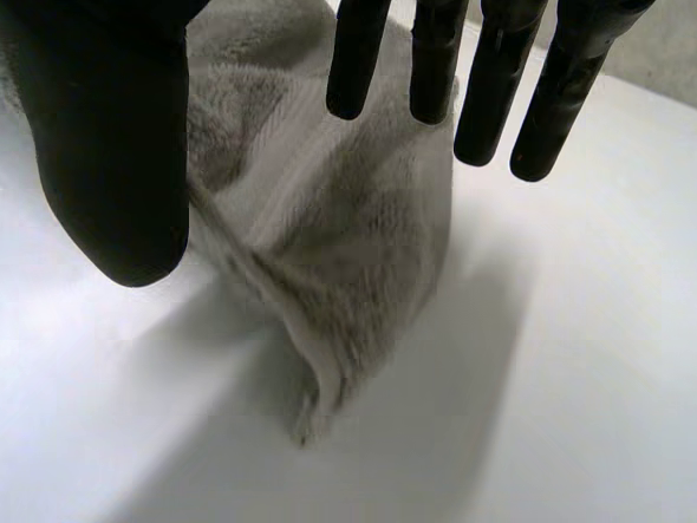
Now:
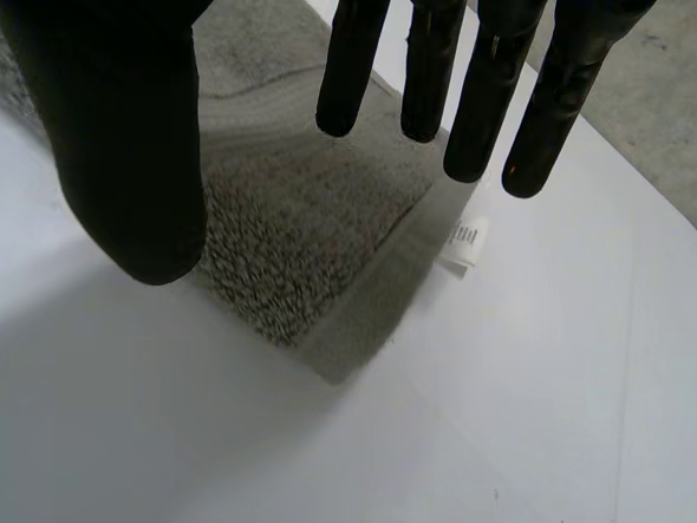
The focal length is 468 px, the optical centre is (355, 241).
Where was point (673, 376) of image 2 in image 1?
out of view
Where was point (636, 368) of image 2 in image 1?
out of view
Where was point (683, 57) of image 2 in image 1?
out of view
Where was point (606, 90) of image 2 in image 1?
[681, 63]
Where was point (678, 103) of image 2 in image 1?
out of view
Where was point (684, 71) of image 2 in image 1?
out of view
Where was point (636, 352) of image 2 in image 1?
out of view
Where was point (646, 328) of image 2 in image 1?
out of view
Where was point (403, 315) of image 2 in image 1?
moved
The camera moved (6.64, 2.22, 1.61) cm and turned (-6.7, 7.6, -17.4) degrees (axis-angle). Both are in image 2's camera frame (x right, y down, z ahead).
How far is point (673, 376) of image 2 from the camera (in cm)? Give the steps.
In image 1: out of view, so can't triangulate
Depth ≈ 29.9 cm
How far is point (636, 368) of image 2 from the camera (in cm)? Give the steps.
In image 1: out of view, so can't triangulate
Depth ≈ 27.2 cm
